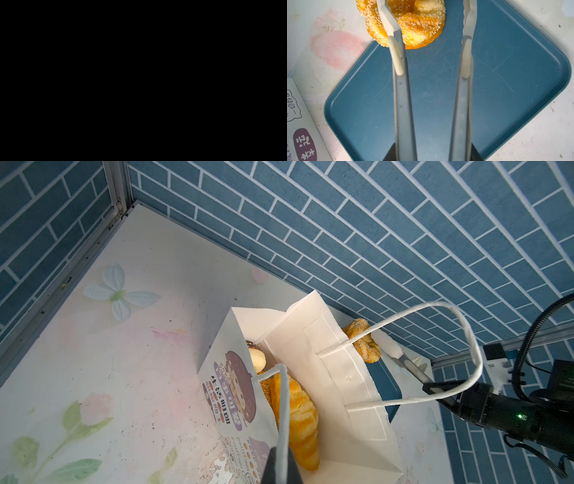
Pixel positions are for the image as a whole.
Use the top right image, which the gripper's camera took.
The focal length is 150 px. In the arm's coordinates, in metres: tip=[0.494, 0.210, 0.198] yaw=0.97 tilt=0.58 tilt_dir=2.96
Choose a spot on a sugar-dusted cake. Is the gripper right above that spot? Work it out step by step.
Sugar-dusted cake: at (405, 0)
Spot straight below the gripper: (428, 150)
Offset right in the picture: about -0.053 m
Offset up in the picture: about 0.130 m
Picture right, in the arm's axes = (cos(yaw), sin(yaw)) = (cos(0.97), sin(0.97)) = (0.565, 0.825)
Picture up, in the arm's axes = (-sin(yaw), cos(yaw)) = (-0.825, 0.565)
Move = offset right * picture right + offset up * picture up = -0.053 * (0.565, 0.825) + 0.130 * (-0.825, 0.565) = (-0.137, 0.030) m
Target = tip + move = (0.494, 0.210) + (-0.137, 0.030) = (0.357, 0.240) m
Distance to move = sqrt((-0.137)^2 + 0.030^2) = 0.140 m
Lined up (within 0.02 m)? 0.140 >= 0.02, so no
